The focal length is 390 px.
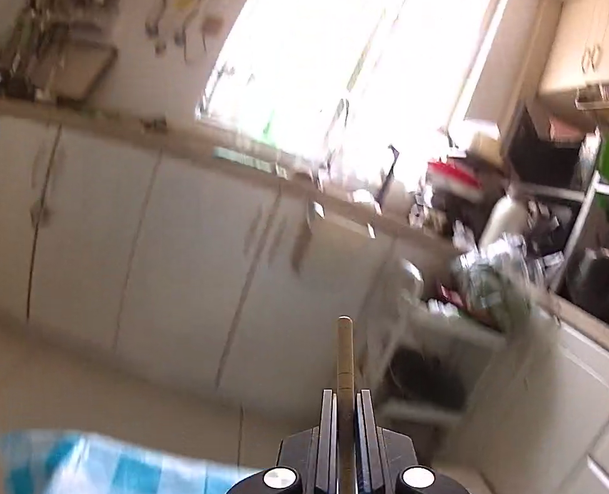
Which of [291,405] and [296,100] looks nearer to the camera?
[291,405]

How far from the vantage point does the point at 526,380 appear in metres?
0.86

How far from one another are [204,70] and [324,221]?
3.283 feet

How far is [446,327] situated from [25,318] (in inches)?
53.81

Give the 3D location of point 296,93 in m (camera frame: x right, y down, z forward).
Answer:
(-0.047, -0.677, 1.606)

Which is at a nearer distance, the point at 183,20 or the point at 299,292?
the point at 299,292

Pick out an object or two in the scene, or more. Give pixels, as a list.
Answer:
- wooden chopstick [345, 355]
- bright window [361, 37]

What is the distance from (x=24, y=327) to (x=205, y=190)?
0.84 meters

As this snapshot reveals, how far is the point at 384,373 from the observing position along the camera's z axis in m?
1.04

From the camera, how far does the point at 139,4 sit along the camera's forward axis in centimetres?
136.9

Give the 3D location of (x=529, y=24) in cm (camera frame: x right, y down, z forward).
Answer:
(111.3, -122.7, 151.9)

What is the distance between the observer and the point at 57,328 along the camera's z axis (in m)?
1.11

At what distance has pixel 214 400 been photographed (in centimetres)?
121.4

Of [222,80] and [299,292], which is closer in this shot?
[299,292]

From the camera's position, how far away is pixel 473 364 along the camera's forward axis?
1.10m

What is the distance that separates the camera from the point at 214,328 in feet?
3.79

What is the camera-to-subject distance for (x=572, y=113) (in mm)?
1401

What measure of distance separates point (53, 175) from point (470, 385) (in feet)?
4.83
